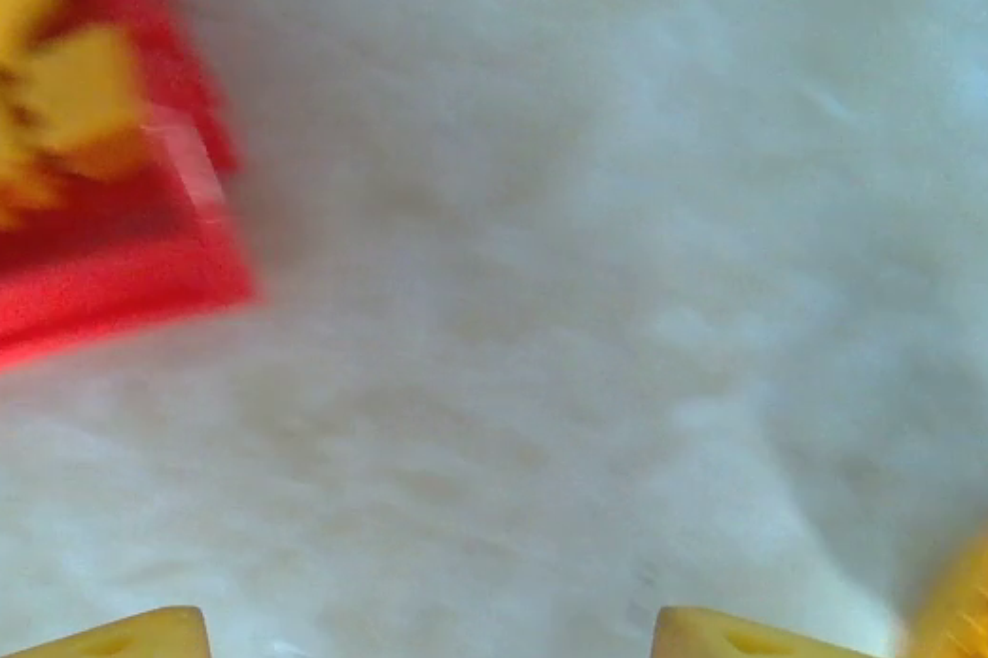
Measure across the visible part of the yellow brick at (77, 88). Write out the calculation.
Physical size ≈ 4.4 cm
Endpoints: (67, 36), (96, 178)
Apparent size = sqrt((96 - 67)^2 + (178 - 36)^2) = 145 px
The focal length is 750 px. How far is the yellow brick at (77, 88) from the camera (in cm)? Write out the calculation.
Distance = focal length * physical size / apparent size = 750 * 4.4 / 145 = 22.8 cm
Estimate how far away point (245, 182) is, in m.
0.258
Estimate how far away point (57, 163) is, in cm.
24.0
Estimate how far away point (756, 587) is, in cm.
23.3
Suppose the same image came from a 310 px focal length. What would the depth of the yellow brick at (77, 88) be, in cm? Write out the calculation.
Distance = focal length * physical size / apparent size = 310 * 4.4 / 145 = 9.4 cm
